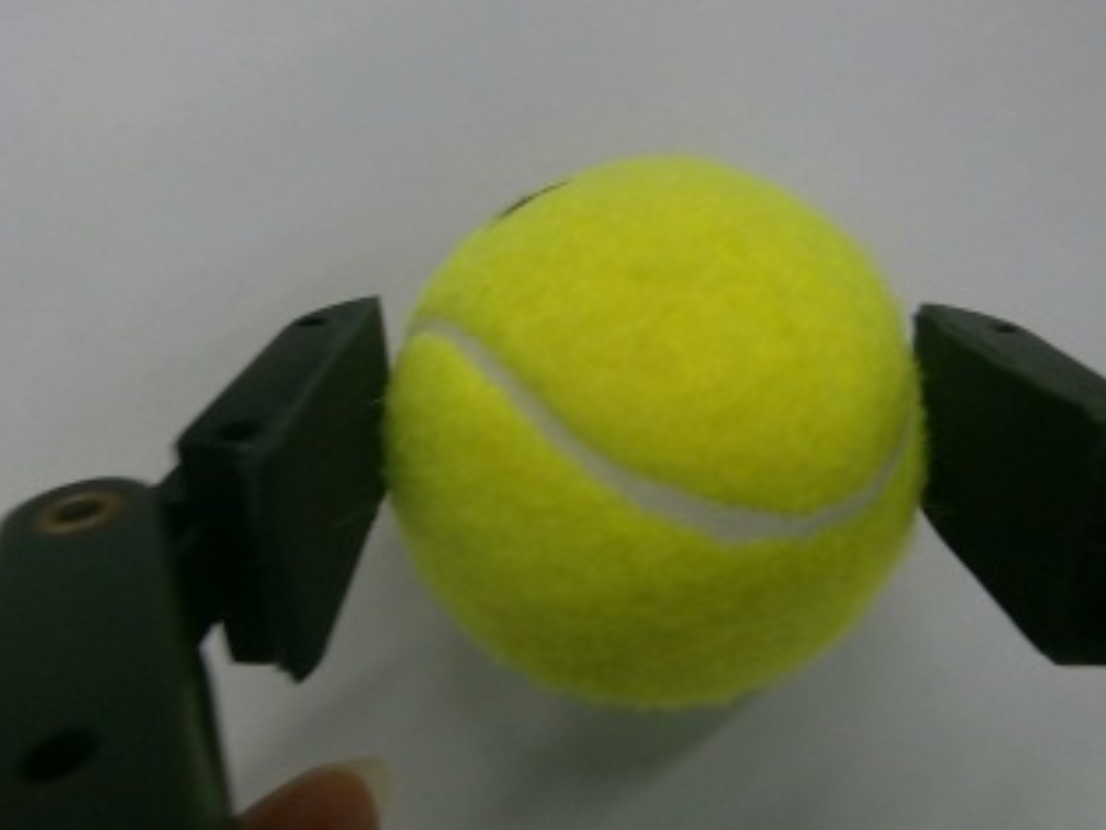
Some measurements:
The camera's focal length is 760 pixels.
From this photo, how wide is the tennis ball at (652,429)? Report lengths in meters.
0.065 meters.

